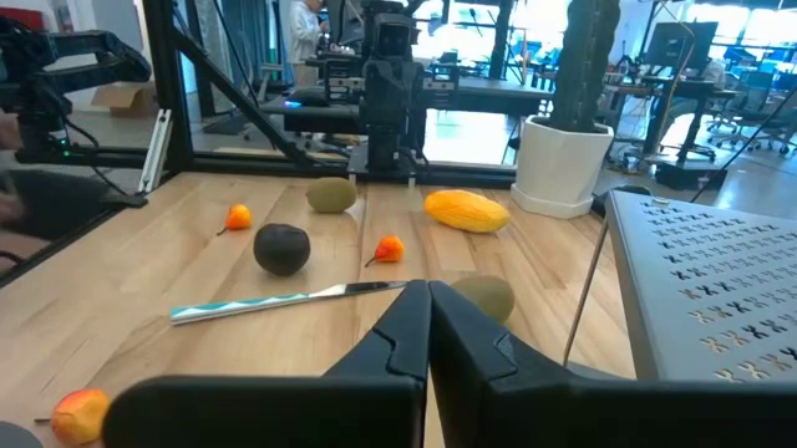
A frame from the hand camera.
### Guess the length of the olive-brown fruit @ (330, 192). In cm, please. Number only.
7.0

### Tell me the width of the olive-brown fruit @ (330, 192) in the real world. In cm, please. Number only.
4.9

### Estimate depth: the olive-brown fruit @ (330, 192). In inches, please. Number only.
22.9

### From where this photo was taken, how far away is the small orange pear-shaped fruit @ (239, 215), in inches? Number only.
20.3

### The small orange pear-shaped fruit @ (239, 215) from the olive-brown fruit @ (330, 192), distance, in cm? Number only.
13.0

